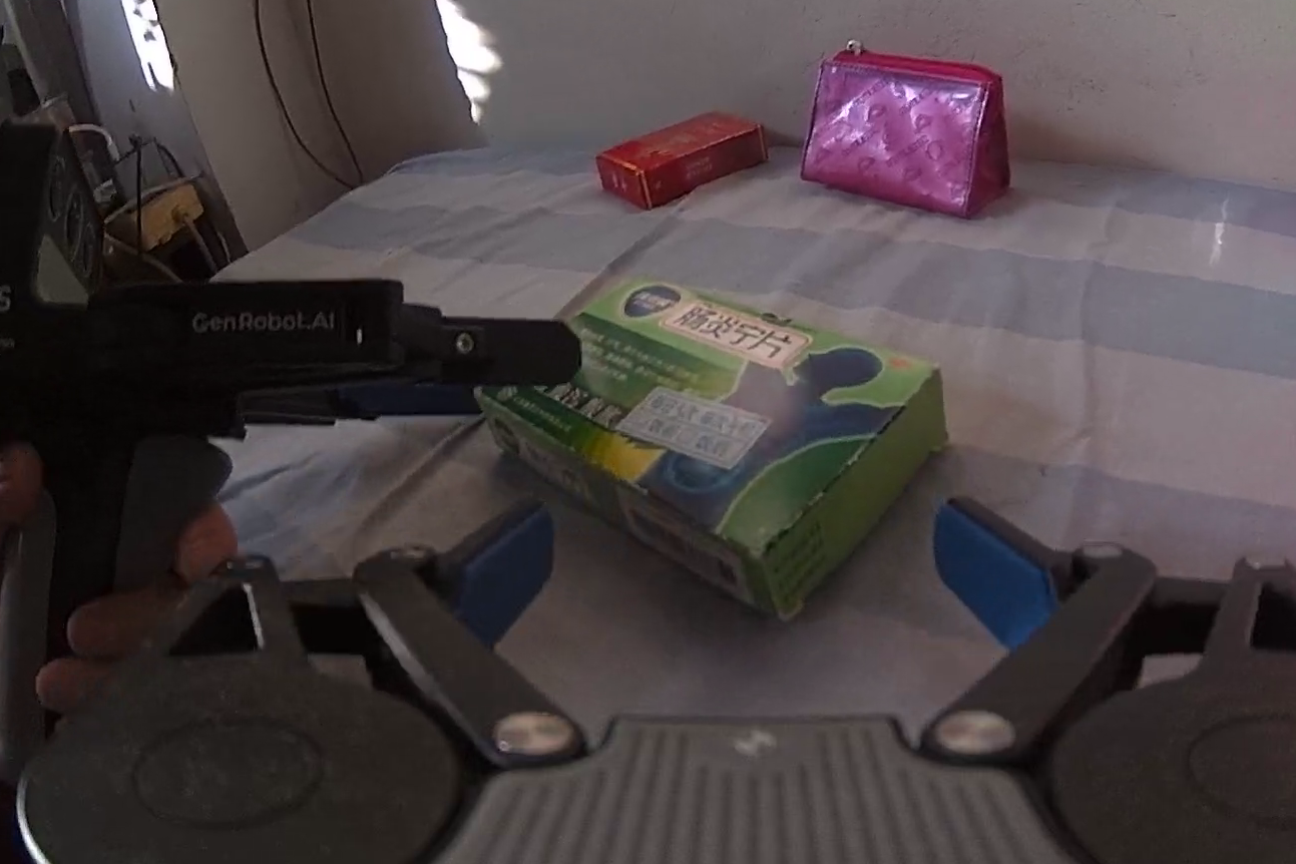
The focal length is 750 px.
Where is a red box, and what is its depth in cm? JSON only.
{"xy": [648, 170], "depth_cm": 40.0}
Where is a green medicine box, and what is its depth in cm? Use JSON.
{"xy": [748, 442], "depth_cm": 18.5}
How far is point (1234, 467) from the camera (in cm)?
17.8
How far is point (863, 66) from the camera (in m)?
0.354
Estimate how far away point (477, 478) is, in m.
0.236
